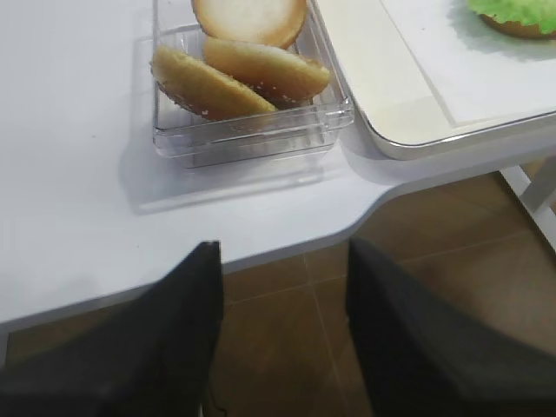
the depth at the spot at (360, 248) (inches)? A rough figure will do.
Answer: 4 inches
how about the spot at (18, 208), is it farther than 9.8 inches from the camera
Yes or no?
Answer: Yes
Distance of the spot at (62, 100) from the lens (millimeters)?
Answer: 387 millimeters
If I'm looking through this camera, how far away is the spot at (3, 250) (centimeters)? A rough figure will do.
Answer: 30 centimeters
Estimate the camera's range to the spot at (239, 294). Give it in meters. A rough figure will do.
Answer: 1.10 meters
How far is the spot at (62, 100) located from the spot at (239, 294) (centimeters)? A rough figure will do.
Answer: 80 centimeters
